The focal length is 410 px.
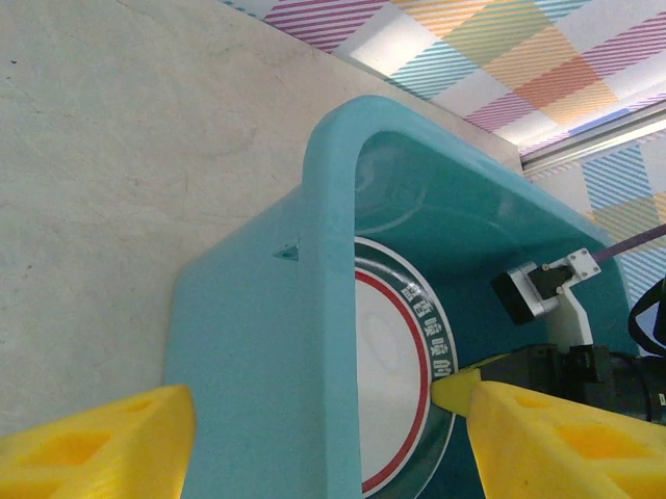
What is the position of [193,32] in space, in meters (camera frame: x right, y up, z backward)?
(-0.108, 0.177, -0.328)

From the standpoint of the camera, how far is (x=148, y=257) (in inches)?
10.43

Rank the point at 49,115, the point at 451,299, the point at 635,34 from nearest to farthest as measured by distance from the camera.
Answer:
the point at 49,115
the point at 451,299
the point at 635,34

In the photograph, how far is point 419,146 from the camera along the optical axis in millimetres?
172

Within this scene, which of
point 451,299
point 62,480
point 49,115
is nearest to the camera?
point 62,480

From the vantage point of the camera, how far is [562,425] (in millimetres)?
69

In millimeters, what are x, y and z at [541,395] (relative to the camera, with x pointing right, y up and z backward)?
(43, -29, -81)

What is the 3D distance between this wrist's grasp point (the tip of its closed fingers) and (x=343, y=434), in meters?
0.02

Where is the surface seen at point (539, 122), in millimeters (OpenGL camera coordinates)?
(346, 210, -660)

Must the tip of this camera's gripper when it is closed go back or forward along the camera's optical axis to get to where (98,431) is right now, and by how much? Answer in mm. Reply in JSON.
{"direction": "back", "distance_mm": 23}

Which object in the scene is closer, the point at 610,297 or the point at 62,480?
the point at 62,480

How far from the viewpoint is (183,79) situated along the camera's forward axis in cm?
31.2

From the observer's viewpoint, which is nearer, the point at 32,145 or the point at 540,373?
the point at 32,145

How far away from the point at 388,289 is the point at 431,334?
0.159ft

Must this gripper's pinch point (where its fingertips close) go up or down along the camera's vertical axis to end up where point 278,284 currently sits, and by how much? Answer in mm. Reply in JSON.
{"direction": "up", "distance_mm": 22}

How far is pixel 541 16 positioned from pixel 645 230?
425 millimetres

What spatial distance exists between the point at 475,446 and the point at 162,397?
0.07 meters

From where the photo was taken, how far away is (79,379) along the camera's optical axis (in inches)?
8.84

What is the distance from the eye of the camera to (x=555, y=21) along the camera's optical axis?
44.1cm

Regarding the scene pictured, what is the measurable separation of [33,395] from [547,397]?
0.24 metres

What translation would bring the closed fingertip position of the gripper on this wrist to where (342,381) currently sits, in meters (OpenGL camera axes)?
(0.004, -0.001, -0.020)

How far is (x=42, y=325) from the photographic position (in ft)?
0.72

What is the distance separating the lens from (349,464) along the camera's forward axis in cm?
10.7

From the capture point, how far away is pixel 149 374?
24.9 centimetres

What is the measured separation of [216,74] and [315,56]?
0.13 m

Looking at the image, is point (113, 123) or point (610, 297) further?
point (610, 297)

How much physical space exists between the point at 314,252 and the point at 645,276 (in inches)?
29.23
